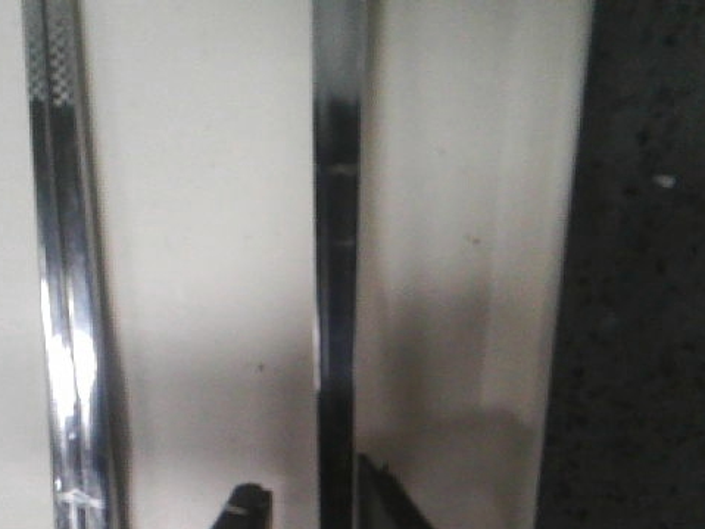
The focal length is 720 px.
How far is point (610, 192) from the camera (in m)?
0.12
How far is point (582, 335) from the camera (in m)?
0.12
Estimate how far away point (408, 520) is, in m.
0.10
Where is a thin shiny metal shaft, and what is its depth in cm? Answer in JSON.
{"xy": [89, 526], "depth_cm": 14.3}
